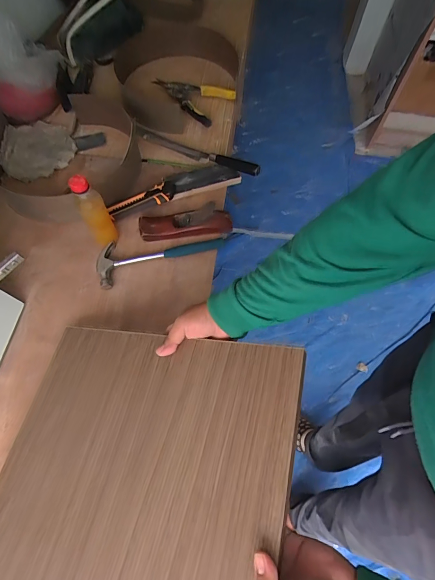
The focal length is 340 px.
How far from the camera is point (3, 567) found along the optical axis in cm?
45.7

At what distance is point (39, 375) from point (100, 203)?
332mm

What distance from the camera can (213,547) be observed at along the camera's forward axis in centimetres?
37.8

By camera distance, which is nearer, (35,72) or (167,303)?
(167,303)

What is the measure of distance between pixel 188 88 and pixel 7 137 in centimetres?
47.6

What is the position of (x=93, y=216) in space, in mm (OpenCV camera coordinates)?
(-233, -137, 643)

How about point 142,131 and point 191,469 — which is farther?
point 142,131

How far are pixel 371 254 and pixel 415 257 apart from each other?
0.038 m

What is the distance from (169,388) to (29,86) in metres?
0.802

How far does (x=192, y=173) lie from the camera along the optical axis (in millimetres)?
798

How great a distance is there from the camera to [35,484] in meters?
0.502

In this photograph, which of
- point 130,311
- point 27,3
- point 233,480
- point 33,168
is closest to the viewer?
point 233,480

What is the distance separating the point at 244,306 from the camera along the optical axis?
17.78 inches

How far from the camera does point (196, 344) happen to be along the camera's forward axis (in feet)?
1.655

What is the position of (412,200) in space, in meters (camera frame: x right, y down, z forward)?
(0.157, -0.072, 0.277)

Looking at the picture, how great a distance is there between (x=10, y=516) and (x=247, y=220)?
1.261 metres

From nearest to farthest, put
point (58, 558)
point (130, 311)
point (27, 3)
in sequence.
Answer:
point (58, 558) < point (130, 311) < point (27, 3)

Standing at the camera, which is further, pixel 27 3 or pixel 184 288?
pixel 27 3

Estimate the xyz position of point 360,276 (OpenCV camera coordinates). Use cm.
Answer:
(14.7, -1.3, 35.4)

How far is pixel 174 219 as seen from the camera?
729 millimetres

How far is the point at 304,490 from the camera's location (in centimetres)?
110.3

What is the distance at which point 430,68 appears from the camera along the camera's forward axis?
1.373 m

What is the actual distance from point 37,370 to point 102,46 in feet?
3.074
